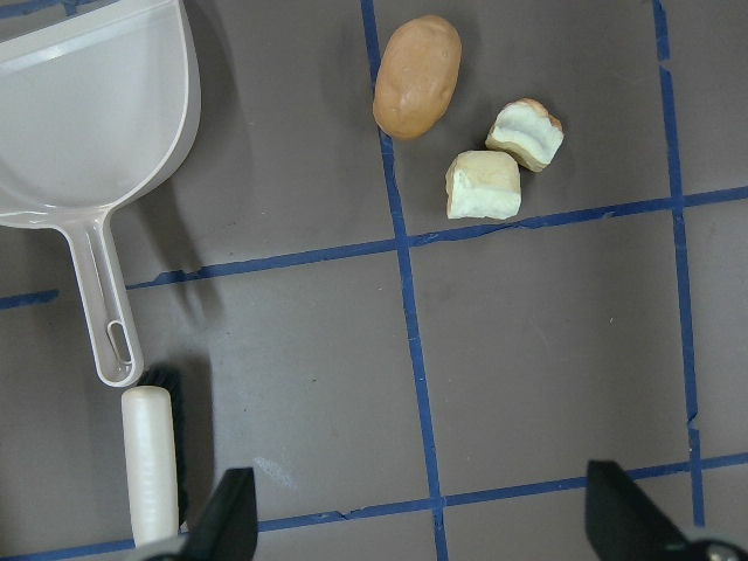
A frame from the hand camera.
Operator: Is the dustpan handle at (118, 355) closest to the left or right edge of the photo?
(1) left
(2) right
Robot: (1) left
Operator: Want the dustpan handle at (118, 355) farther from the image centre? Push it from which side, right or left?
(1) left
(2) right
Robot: (2) right
